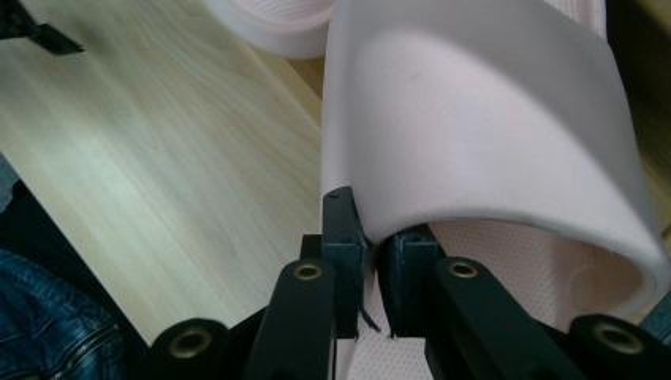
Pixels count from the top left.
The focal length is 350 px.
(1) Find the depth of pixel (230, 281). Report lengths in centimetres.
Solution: That's 35.6 cm.
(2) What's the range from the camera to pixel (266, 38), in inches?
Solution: It's roughly 6.6 in from the lens.
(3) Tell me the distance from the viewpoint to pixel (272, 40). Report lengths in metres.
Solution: It's 0.168 m away.
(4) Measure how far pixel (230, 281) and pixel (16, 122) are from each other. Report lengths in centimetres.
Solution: They're about 28.5 cm apart.
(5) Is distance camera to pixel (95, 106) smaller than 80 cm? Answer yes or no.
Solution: Yes
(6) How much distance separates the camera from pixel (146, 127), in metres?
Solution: 0.373 m or so.
